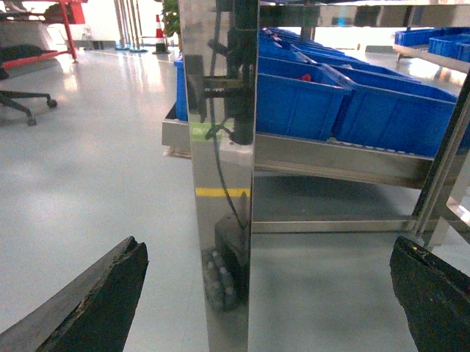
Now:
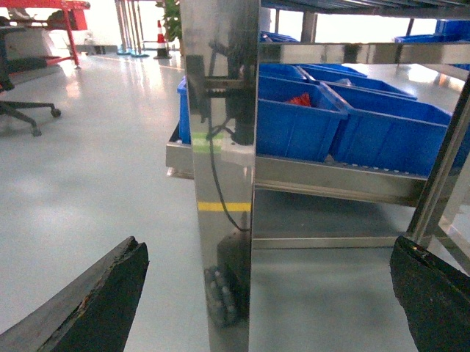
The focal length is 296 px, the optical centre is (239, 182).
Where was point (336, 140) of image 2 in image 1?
[339, 119]
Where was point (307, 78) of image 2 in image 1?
[308, 61]
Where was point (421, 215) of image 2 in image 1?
[427, 198]
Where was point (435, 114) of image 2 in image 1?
[440, 95]
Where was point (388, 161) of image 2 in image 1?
[392, 142]
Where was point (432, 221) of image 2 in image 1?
[438, 203]
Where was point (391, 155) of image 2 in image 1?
[396, 134]
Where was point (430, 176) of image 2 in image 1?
[436, 157]
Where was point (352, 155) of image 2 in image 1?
[355, 135]
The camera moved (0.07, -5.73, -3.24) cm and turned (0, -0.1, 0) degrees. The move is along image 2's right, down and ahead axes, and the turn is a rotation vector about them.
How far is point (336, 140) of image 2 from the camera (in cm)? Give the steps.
In image 1: (339, 119)
Lens distortion: small
Corrected for the turn = (339, 119) rotated by (0, 0.1, 0) degrees = (340, 119)
Disparity in y = 119 − 140 = -21 px
Pixels from centre = 119 − 182 = -63 px
Depth = (focal length × move down − pixels from centre × move ahead) ÷ disparity = (296 × (-5.73) − (-63) × (-3.24)) ÷ (-21) = (-1696.08 − 204.12) ÷ (-21) = -1900.2 ÷ (-21) = 90.5 cm
